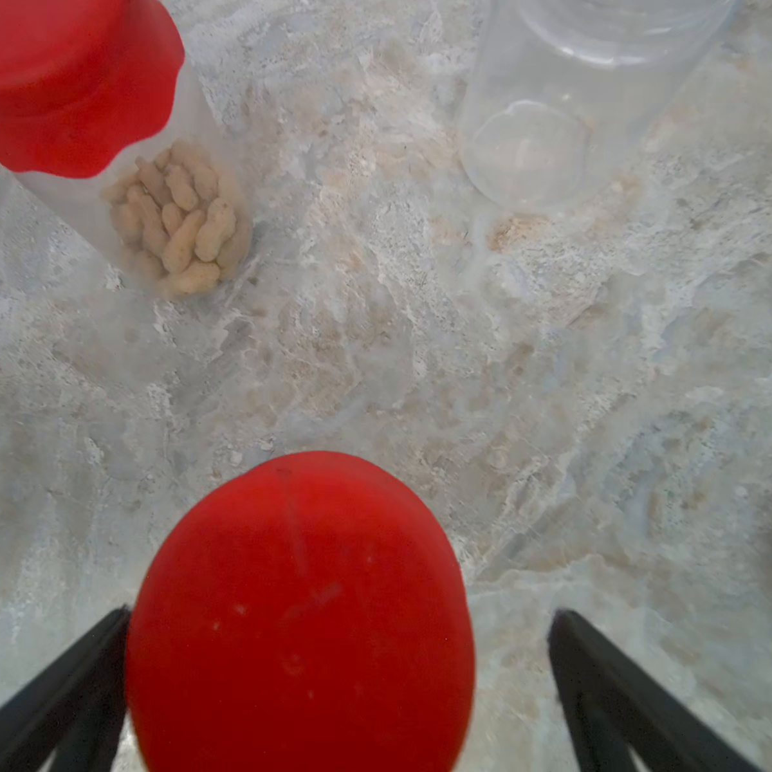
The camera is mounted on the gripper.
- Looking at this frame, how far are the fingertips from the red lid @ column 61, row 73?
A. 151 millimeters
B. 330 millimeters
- A.
